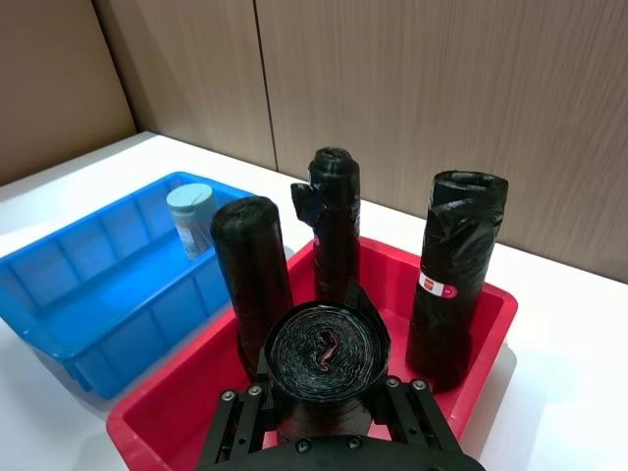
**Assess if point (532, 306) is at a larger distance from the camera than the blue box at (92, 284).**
nope

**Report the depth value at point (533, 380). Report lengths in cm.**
31.1

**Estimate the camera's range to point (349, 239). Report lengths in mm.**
313

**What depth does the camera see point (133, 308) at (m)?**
0.304

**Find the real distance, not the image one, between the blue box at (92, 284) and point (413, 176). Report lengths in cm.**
39.7

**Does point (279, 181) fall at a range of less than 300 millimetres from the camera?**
nope

